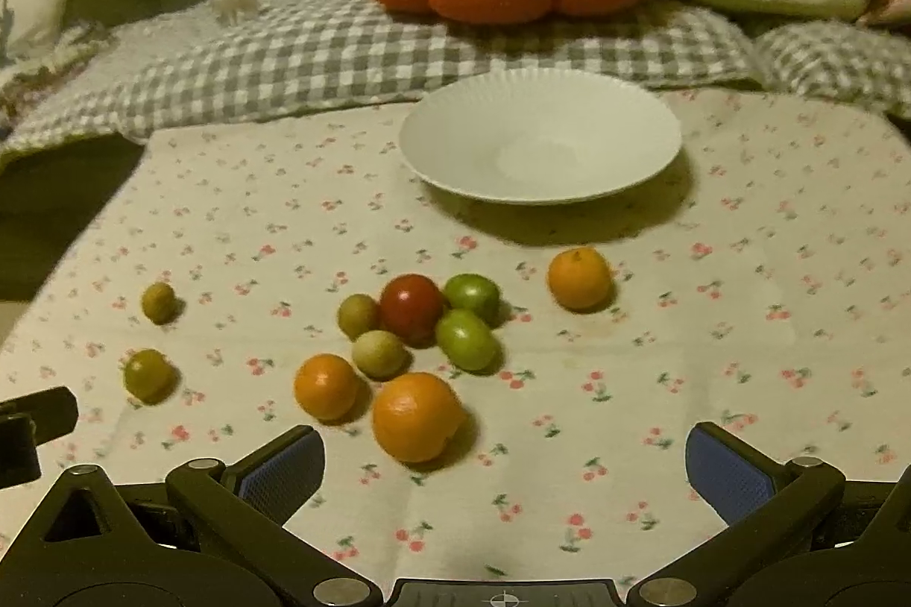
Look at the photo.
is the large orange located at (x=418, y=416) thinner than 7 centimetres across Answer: yes
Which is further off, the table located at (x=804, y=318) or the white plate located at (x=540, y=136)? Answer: the white plate
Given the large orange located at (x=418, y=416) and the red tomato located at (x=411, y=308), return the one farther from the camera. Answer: the red tomato
